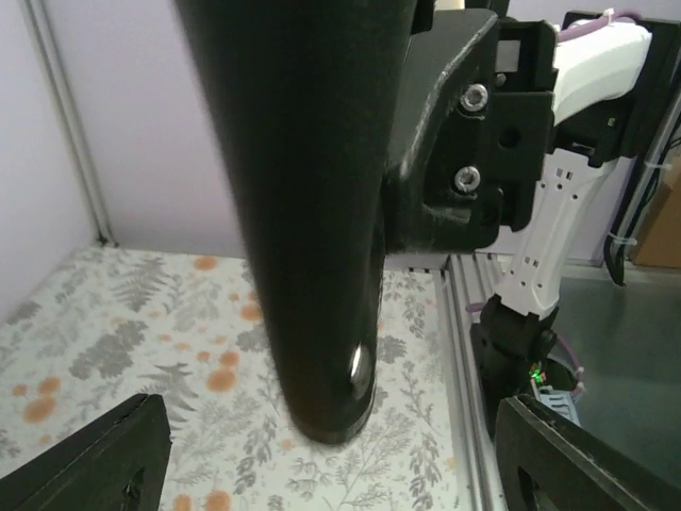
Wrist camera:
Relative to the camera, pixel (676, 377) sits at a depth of 67.5 centimetres.
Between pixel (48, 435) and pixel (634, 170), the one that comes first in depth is pixel (48, 435).
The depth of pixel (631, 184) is 80.4 centimetres.
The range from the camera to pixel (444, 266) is 90.5 centimetres.
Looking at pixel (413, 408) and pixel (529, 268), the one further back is pixel (413, 408).
